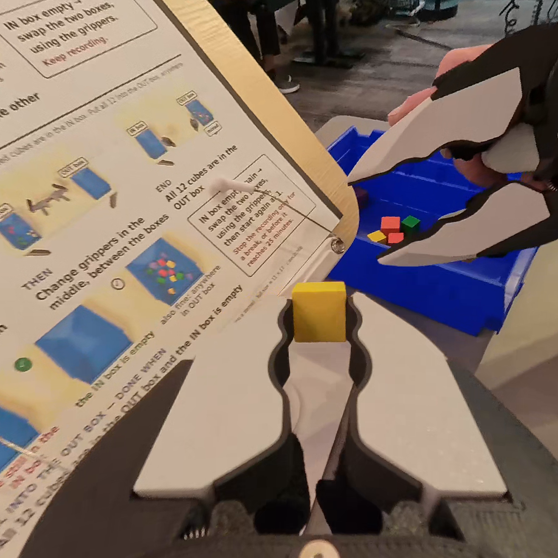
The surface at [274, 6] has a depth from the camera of 2.125 metres.
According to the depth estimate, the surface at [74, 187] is 0.209 metres from the camera.
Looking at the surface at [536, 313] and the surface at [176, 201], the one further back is the surface at [536, 313].
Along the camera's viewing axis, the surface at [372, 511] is 0.260 metres out.
